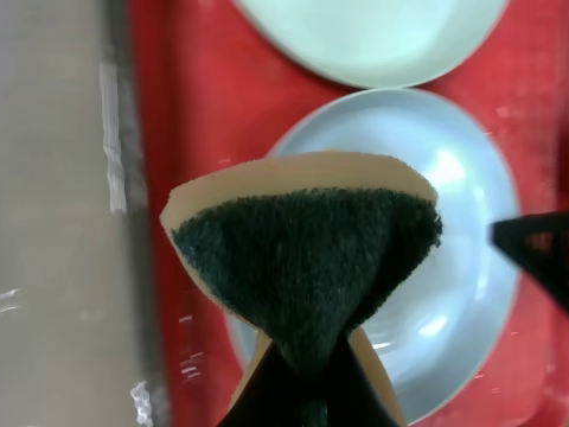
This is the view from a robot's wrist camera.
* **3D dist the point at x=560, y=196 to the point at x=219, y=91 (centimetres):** 25.3
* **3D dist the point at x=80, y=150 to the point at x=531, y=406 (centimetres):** 34.9
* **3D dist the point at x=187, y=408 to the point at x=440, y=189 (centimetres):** 18.3
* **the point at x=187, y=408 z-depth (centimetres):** 18.7
